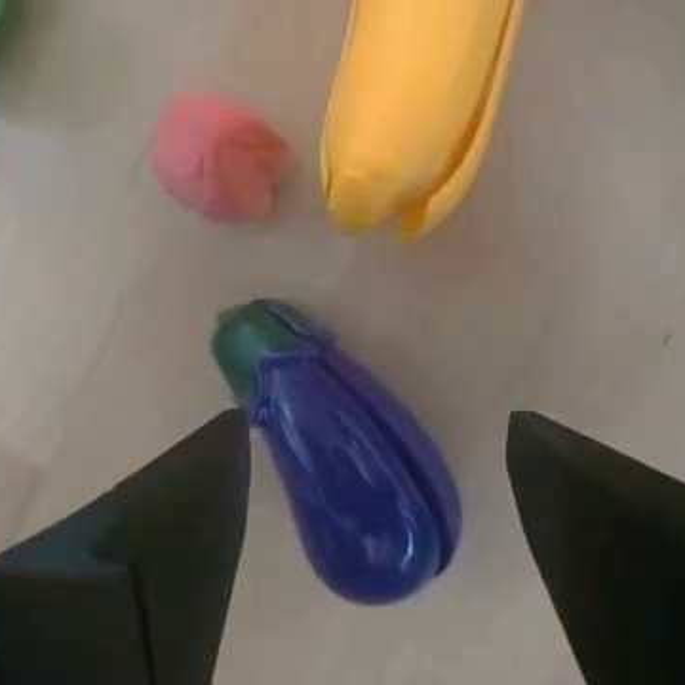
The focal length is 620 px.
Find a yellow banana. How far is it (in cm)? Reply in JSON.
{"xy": [421, 69], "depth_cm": 11.3}
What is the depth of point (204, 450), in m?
0.08
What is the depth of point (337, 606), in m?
0.16
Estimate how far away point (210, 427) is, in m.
0.09
